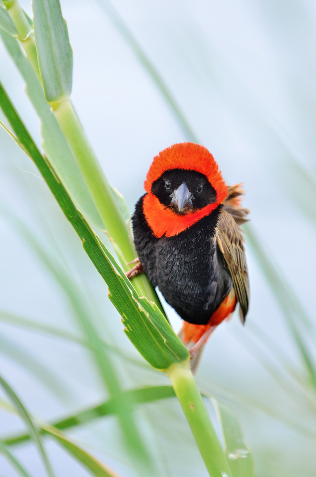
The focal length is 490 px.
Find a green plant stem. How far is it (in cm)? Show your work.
Position in the image: (101, 192)
Edges: (61, 101), (162, 311)
Size in the image = sqrt((162 - 61)**2 + (311 - 101)**2) = 233 px
Actual size ~ 8.6 cm
Distance = focal length * actual size / size in the image = 490 * 8.6 / 233 = 18.1 cm
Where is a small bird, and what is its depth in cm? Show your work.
Position in the image: (191, 241)
Edges: (178, 144), (195, 369)
Size in the image = sqrt((195 - 178)**2 + (369 - 144)**2) = 226 px
Actual size ~ 11.0 cm
Distance = focal length * actual size / size in the image = 490 * 11.0 / 226 = 23.8 cm
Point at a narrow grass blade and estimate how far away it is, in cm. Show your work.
Position in the image: (104, 409)
Edges: (4, 443), (172, 387)
Size in the image = sqrt((172 - 4)**2 + (443 - 387)**2) = 177 px
Actual size ~ 6.8 cm
Distance = focal length * actual size / size in the image = 490 * 6.8 / 177 = 18.8 cm
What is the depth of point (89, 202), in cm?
18.8
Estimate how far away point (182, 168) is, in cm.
24.0
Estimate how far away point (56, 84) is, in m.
0.173
